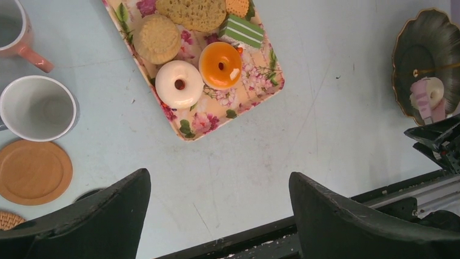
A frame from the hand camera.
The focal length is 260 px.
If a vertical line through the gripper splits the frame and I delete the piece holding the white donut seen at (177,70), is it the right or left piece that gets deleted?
left
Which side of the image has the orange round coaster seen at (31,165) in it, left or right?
left
